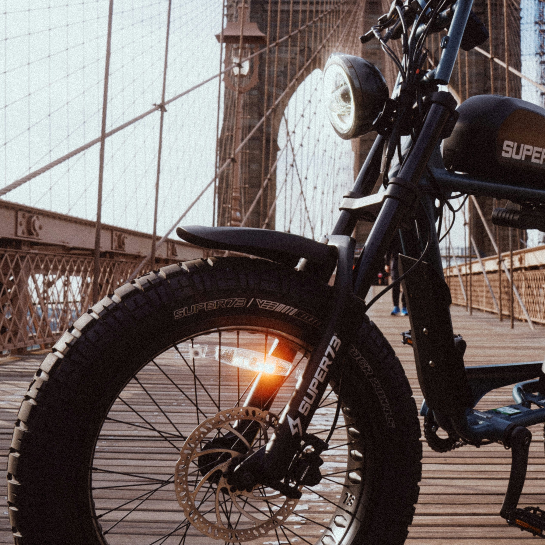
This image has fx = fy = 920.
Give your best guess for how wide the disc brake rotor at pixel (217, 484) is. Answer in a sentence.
The span of the disc brake rotor at pixel (217, 484) from edge to edge is 16.6 cm.

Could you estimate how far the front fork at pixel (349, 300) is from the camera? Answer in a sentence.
In camera coordinates, the front fork at pixel (349, 300) has a depth of 116.4 cm.

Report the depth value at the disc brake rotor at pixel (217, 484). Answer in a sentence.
The disc brake rotor at pixel (217, 484) sits 112.8 cm from the camera.

